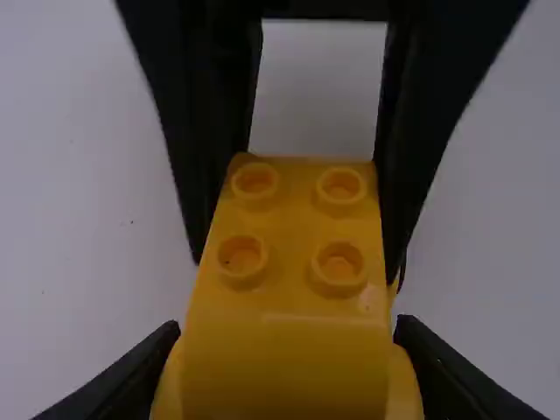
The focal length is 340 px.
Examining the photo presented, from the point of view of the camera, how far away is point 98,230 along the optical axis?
0.137 meters

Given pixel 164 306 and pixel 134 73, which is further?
pixel 134 73

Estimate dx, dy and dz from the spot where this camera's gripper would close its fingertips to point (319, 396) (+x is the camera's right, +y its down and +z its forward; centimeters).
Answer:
(0.5, -0.5, -4.1)

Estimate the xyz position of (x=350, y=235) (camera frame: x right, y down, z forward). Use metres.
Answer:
(0.011, 0.004, 0.062)

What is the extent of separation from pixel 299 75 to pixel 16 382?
7.47 inches

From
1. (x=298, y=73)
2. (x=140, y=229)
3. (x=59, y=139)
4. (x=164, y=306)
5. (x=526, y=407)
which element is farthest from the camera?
(x=298, y=73)

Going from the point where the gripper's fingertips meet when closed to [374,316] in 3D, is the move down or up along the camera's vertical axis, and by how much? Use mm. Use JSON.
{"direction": "up", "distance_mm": 18}

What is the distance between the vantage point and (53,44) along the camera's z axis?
0.763 ft

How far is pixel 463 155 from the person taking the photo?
0.161 meters

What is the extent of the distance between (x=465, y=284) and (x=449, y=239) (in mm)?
19

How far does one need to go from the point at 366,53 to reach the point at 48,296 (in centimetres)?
21.2

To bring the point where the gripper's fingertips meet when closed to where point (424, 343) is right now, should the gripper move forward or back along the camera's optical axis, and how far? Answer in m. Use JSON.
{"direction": "back", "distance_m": 0.021}

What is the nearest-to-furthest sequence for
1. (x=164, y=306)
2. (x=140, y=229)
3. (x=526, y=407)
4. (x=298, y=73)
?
1. (x=526, y=407)
2. (x=164, y=306)
3. (x=140, y=229)
4. (x=298, y=73)

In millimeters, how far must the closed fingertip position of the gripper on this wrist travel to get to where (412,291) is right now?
50

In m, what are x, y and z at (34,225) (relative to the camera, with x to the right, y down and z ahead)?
(-0.104, 0.005, 0.140)

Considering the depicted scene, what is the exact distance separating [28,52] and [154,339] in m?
0.248

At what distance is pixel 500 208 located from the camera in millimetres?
141

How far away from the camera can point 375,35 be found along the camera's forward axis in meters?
0.233

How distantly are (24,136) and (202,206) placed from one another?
0.159 m

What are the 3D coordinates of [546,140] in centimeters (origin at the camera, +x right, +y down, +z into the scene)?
(12.8, -3.6, 16.7)

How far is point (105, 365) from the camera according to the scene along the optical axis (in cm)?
10.6

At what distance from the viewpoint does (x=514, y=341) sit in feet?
0.356

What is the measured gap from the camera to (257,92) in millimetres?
193

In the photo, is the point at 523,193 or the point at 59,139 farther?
the point at 59,139

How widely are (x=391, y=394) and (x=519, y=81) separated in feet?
0.680

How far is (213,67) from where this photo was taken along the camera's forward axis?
0.234ft

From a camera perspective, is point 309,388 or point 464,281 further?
point 464,281
